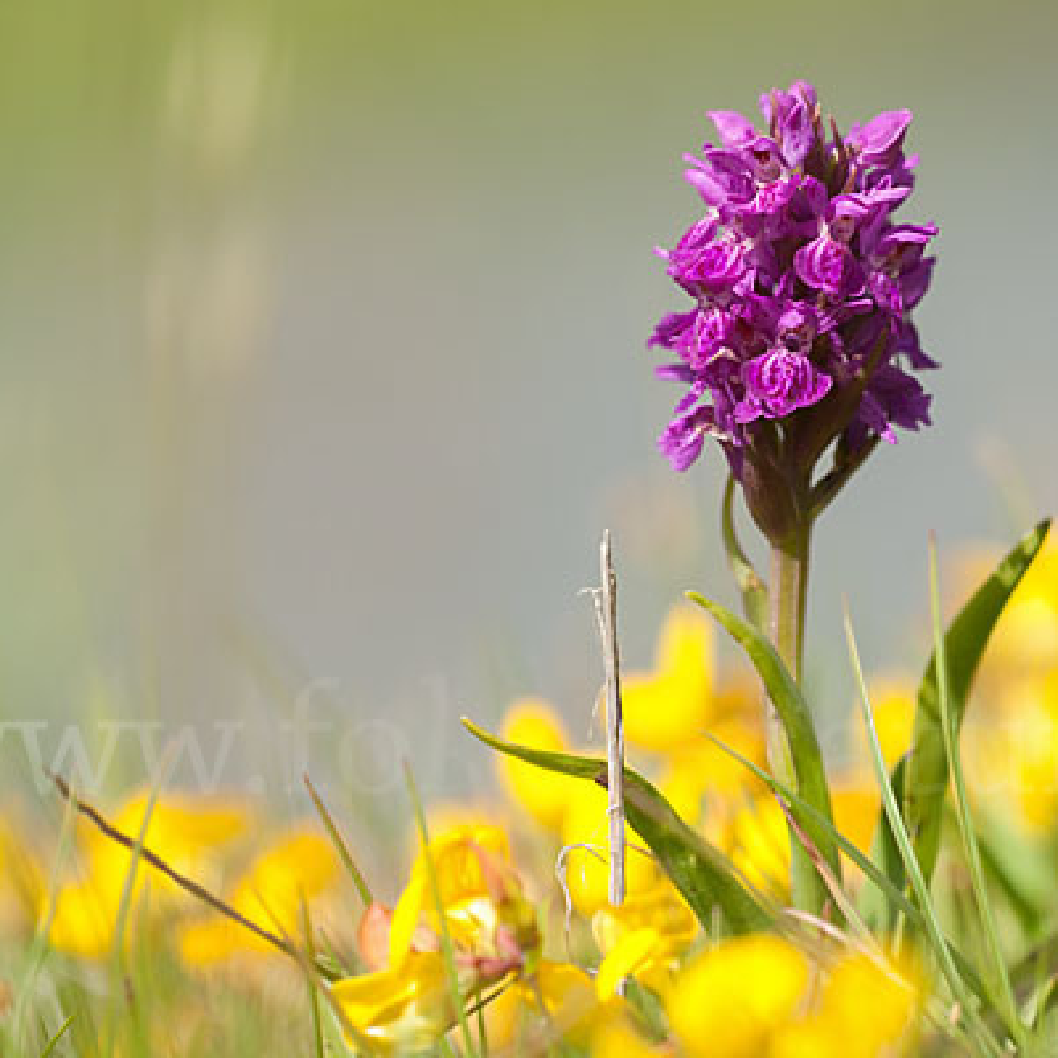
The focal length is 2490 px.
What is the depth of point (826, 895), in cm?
34.8
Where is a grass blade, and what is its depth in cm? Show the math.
Location: (961, 802)
Edge pixels: (935, 538), (1019, 1046)
Size in pixels = √((1019 − 935)² + (1046 − 538)²) = 515 px
Real size ≈ 7.2 cm
Depth = focal length × real size ÷ size in pixels = 2490 × 7.2 ÷ 515 = 34.8 cm
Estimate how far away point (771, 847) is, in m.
0.38
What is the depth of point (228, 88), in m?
0.41
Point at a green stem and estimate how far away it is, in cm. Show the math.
Location: (794, 659)
Edge pixels: (786, 538), (800, 908)
Size in pixels = √((800 − 786)² + (908 − 538)²) = 370 px
Real size ≈ 5.3 cm
Depth = focal length × real size ÷ size in pixels = 2490 × 5.3 ÷ 370 = 35.7 cm
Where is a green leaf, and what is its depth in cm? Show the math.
Location: (956, 696)
Edge pixels: (921, 868), (1046, 519)
Size in pixels = √((1046 − 921)² + (868 − 519)²) = 371 px
Real size ≈ 5.3 cm
Depth = focal length × real size ÷ size in pixels = 2490 × 5.3 ÷ 371 = 35.6 cm
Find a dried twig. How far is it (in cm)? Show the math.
Location: (612, 723)
Edge pixels: (607, 530), (620, 905)
Size in pixels = √((620 − 607)² + (905 − 530)²) = 375 px
Real size ≈ 4.9 cm
Depth = focal length × real size ÷ size in pixels = 2490 × 4.9 ÷ 375 = 32.5 cm
